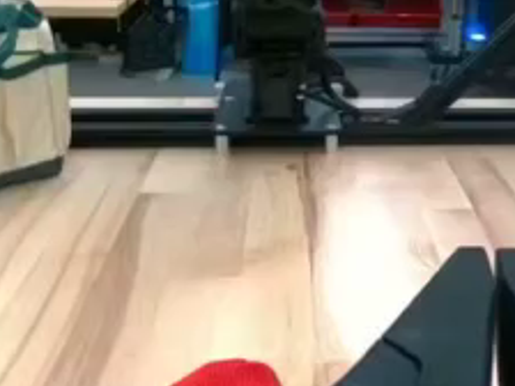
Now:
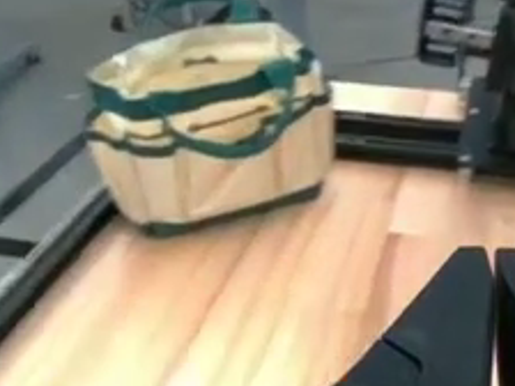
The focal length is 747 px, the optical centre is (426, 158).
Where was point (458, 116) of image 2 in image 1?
[213, 104]
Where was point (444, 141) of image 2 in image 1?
[198, 121]
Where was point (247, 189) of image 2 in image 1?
out of view
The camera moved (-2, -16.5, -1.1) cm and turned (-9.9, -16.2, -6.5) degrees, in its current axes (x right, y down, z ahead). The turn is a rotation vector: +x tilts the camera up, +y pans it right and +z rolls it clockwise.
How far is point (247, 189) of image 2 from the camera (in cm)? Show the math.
Match in image 1: out of view, so can't triangulate
Estimated depth ≈ 64.6 cm
